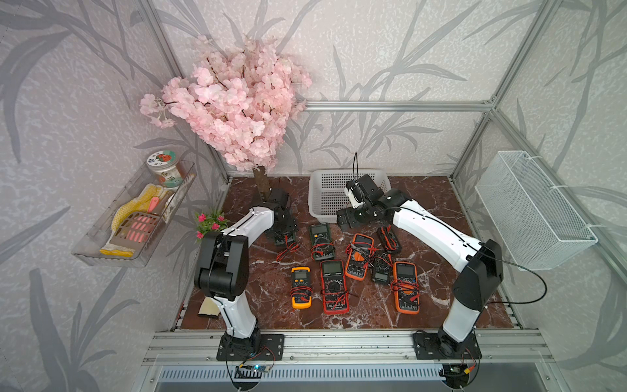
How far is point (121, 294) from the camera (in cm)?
66.2
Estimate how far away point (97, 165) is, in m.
0.59
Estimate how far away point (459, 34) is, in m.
0.80
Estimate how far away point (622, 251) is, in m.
0.56
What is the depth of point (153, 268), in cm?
77.7
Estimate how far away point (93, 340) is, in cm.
58.4
